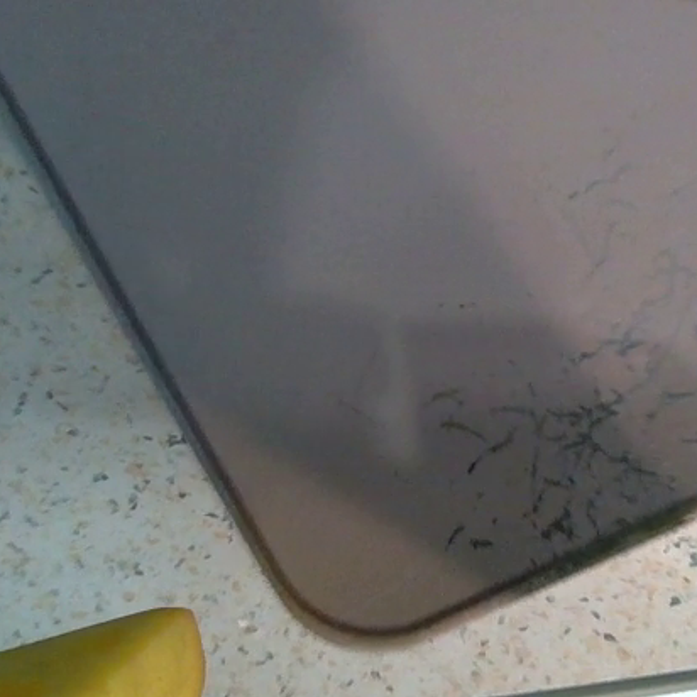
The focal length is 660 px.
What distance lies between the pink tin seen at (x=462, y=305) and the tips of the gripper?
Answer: 4.8 centimeters
